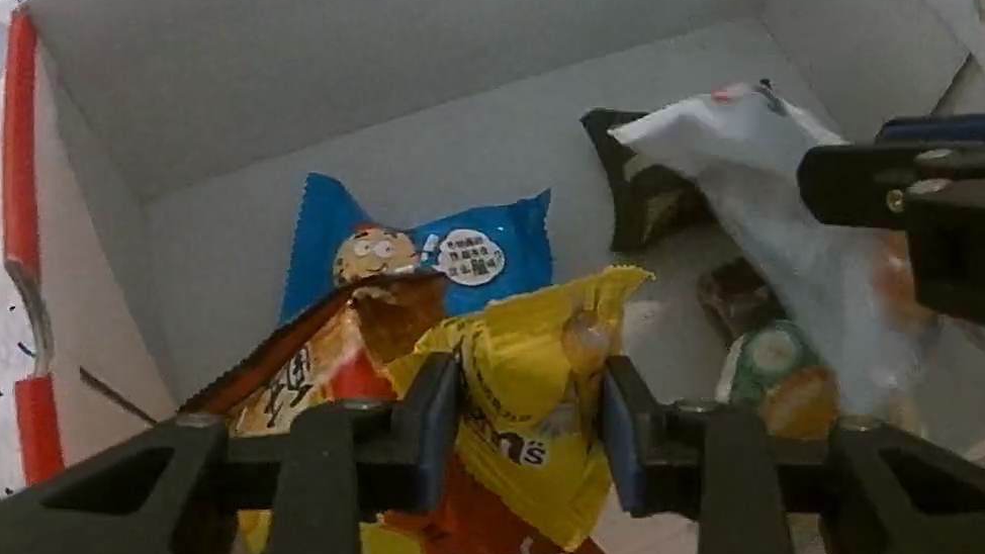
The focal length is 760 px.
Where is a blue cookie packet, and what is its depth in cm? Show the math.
Pixel: (489, 254)
Edges: (291, 247), (549, 247)
Apparent size = 549 - 291 = 258 px
True size ≈ 7.9 cm
Distance from the camera = focal length × true size / apparent size = 760 × 7.9 / 258 = 23.3 cm
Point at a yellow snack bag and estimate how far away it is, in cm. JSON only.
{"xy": [535, 354], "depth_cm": 13.5}
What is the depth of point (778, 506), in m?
0.073
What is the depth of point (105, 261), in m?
0.193
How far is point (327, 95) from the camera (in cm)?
25.4
